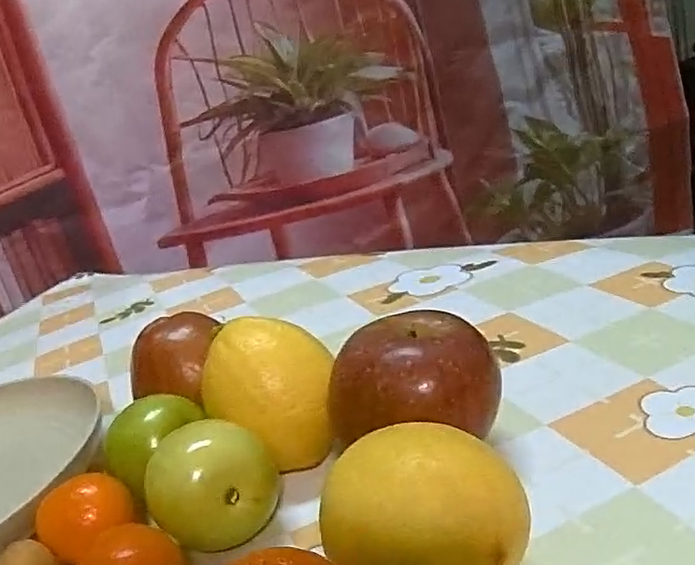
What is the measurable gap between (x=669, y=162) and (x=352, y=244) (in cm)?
63.9

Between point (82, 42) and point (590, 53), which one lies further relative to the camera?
point (590, 53)

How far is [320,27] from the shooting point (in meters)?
0.978

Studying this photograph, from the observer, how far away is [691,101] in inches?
48.37

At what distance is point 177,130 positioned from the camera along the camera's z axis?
0.950 metres

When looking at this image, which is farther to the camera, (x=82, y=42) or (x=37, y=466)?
(x=82, y=42)

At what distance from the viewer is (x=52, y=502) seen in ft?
0.793

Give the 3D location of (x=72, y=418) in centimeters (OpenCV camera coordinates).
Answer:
(-14.6, 6.9, 34.7)

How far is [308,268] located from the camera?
54.8cm

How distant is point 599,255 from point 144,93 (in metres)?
0.695

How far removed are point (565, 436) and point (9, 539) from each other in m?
0.225

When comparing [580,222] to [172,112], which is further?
[580,222]

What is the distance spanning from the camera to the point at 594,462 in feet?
0.787

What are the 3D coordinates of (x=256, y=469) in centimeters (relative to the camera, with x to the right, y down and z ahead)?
(-3.1, 6.4, 23.3)

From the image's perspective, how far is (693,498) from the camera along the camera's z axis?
20.6 centimetres

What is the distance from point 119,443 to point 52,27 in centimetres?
78.7

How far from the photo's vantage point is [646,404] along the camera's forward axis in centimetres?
26.6

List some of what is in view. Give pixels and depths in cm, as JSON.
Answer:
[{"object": "printed backdrop", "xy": [263, 5], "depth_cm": 94.3}]
